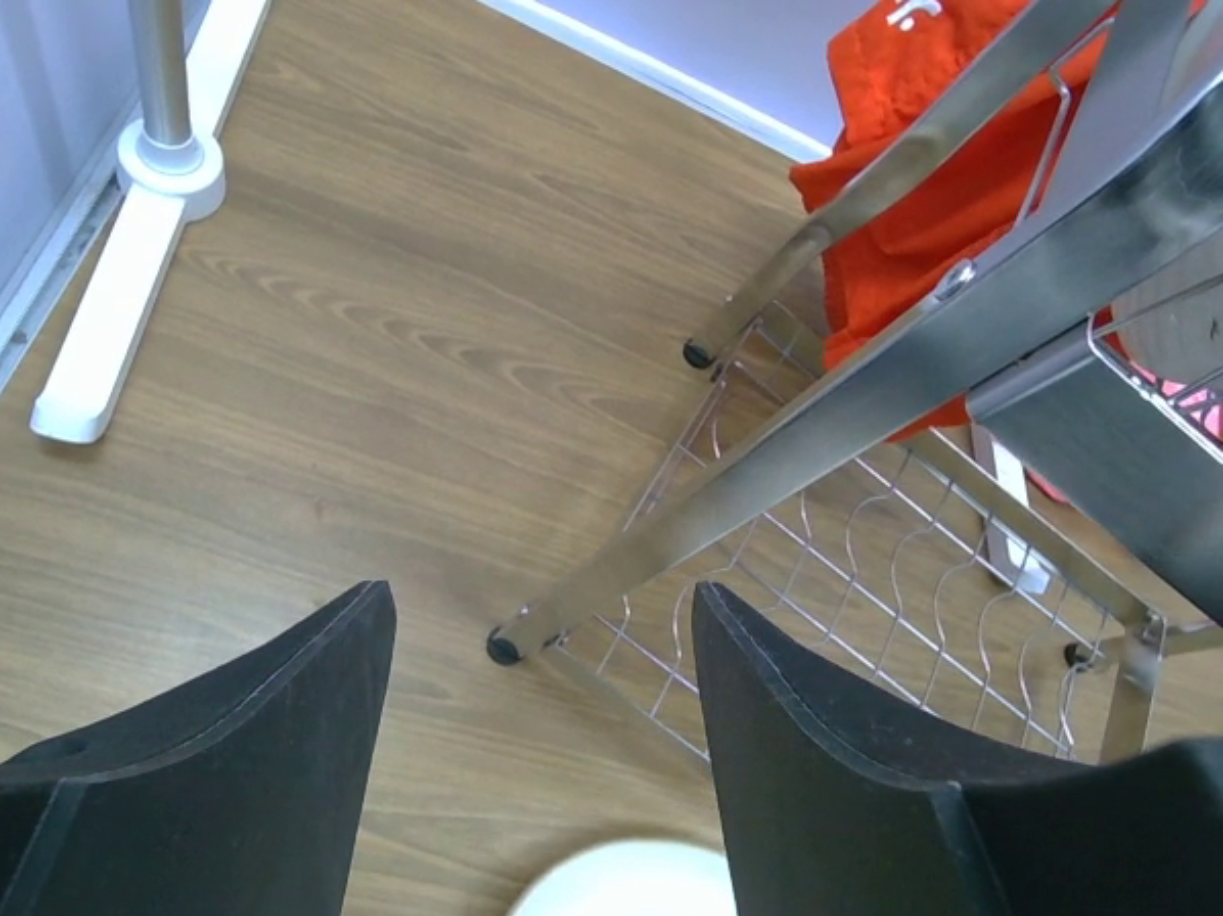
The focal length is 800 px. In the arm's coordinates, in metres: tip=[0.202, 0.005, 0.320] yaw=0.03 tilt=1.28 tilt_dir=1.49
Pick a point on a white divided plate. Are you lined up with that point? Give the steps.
White divided plate: at (624, 910)
Spot straight below the gripper: (360, 745)
Offset right in the picture ≈ 0.142 m
Offset up in the picture ≈ -0.081 m
Picture right, in the arm's axes = (cos(yaw), sin(yaw)) = (cos(0.03), sin(0.03)) = (1.000, 0.030)
Picture up, in the arm's axes = (-sin(yaw), cos(yaw)) = (-0.030, 1.000)
Move = offset right × picture right + offset up × picture up = 0.142 × (1.000, 0.030) + (-0.081) × (-0.030, 1.000) = (0.144, -0.077) m
Goal = tip + move = (0.202, 0.005) + (0.144, -0.077) = (0.346, -0.072) m
Length of the move = √(0.144² + (-0.077)²) = 0.163 m
Lined up (within 0.02 m)? 0.163 ≥ 0.02, so no
